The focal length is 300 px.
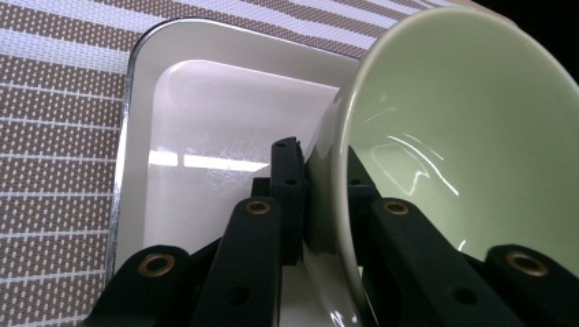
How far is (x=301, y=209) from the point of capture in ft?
0.260

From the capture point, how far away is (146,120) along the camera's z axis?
110 mm

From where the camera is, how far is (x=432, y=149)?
0.467ft

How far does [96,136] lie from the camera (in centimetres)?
10.5

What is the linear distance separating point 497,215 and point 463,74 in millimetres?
63

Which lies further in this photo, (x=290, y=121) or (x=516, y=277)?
(x=290, y=121)

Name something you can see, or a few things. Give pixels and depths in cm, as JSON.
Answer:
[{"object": "shallow white rectangular dish", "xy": [206, 136], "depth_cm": 12.1}, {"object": "pale green bowl", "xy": [466, 136], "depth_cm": 13.1}]

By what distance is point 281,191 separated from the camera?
7.9cm

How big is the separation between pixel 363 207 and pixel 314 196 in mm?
13

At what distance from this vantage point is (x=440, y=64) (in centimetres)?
10.6

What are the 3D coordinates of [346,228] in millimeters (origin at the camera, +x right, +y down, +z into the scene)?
(13, 15, 69)

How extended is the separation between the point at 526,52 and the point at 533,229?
0.066 metres

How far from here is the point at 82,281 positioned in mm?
90

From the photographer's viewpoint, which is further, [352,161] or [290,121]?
[290,121]

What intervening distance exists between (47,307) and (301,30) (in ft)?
0.538

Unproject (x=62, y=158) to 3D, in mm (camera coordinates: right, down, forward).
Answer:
(-76, -2, 99)

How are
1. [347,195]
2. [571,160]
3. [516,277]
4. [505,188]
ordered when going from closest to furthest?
[516,277], [347,195], [571,160], [505,188]

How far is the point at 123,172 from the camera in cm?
9.1
